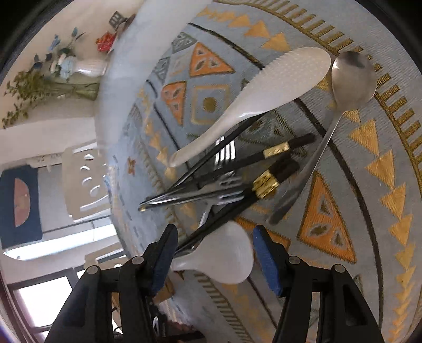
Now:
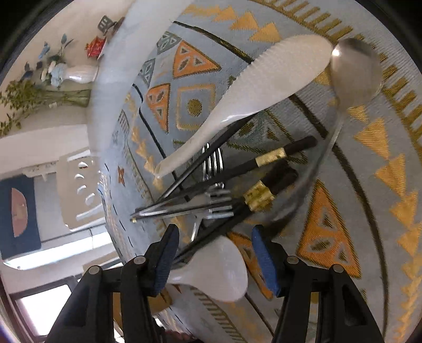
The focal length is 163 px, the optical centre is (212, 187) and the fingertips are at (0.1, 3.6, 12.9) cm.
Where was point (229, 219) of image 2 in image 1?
[237, 205]
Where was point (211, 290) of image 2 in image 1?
[216, 273]
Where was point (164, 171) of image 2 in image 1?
[178, 161]
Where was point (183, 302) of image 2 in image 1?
[186, 291]
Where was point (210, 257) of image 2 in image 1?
[217, 242]
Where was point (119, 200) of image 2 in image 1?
[127, 191]
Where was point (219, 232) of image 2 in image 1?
[226, 218]
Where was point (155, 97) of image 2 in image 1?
[171, 93]
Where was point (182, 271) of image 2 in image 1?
[188, 257]
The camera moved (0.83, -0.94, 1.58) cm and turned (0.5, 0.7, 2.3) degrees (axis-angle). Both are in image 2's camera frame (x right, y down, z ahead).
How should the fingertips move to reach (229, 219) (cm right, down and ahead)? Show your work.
Match in image 1: (237, 205)
Lens distortion: small
Without the rotation = (237, 205) rotated by (-0.5, -0.7, -2.3) degrees = (236, 205)
Parallax in y = 205 − 219 = -14 px
Pixels from centre = 205 − 187 = 18 px
Depth = (focal length × move down − pixels from centre × move ahead) / parallax = (163 × (-0.94) − 18 × 1.58) / (-14) = (-153.22 − 28.44) / (-14) = -181.66 / (-14) = 13.0 cm
Right of the camera = (x − centre x) × depth / focal length = (229 − 212) × 13.0 / 163 = 1.4 cm
Down from the camera = (y − centre y) × depth / focal length = (219 − 187) × 13.0 / 163 = 2.6 cm
Offset = (right, down, depth) − fingertips = (1.4, 2.6, 13.0) − (0.1, 3.6, 12.9) = (1.3, -1.0, 0.1) cm
Between the fingers? maybe
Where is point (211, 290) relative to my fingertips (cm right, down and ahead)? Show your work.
Match in image 1: (216, 273)
Lens distortion: too large to triangulate
Depth ≈ 14.4 cm
Right of the camera ≈ -0.1 cm
Down from the camera ≈ 10.6 cm
Offset = (right, down, depth) − fingertips = (-0.1, 10.6, 14.4) − (0.1, 3.6, 12.9) = (-0.2, 7.0, 1.5) cm
Between the fingers? no
